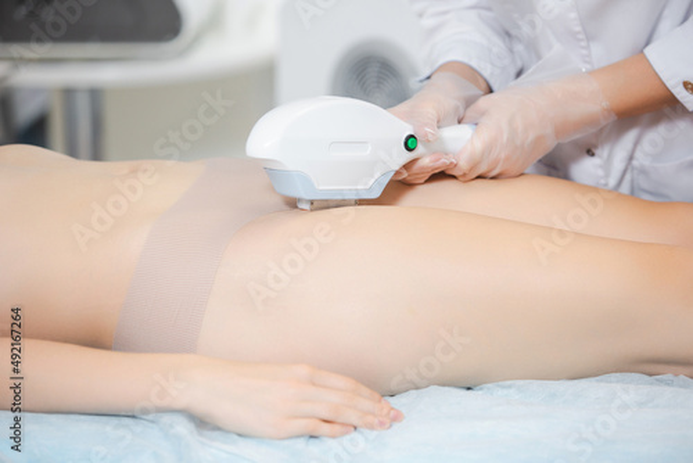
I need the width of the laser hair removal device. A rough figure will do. Best guess: 98 millimeters.
